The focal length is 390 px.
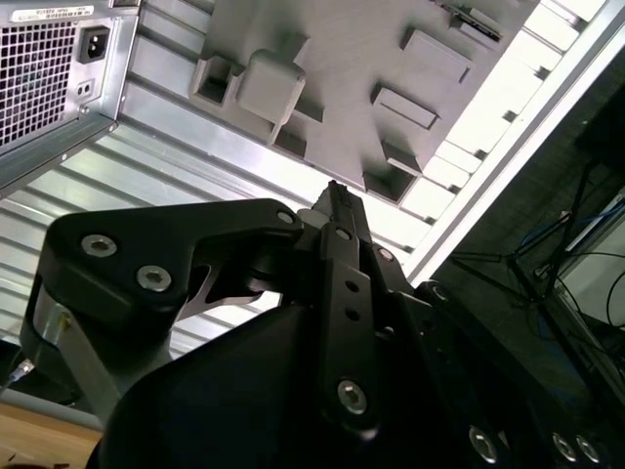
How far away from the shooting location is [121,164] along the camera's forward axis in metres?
0.38

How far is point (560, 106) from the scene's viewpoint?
32.7 cm

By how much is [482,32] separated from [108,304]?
0.30m

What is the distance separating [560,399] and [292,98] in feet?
7.09

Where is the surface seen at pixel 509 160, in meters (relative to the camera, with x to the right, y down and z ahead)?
(0.183, -0.066, 0.356)

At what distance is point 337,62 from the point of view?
0.31 m

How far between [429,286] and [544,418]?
4.7cm

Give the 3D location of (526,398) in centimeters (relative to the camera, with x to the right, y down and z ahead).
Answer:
(4.8, 3.7, 8.4)

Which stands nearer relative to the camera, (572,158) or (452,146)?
(452,146)

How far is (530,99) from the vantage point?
0.33 metres

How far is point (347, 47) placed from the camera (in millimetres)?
306

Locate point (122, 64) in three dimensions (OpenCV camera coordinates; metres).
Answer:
(-0.156, -0.138, 0.317)

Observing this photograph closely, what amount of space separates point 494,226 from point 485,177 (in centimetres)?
104.5

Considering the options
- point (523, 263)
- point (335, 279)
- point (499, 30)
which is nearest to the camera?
point (335, 279)

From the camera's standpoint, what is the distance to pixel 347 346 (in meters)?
0.07

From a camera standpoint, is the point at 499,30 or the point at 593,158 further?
the point at 593,158

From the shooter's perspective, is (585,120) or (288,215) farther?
(585,120)

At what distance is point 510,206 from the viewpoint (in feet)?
4.17

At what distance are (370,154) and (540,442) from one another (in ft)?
0.98

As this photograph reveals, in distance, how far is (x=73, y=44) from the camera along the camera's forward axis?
25.8 centimetres

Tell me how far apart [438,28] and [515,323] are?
1.53 m

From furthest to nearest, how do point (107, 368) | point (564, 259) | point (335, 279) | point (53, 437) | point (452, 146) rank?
point (564, 259) > point (53, 437) > point (452, 146) > point (335, 279) > point (107, 368)

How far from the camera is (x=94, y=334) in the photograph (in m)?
0.07
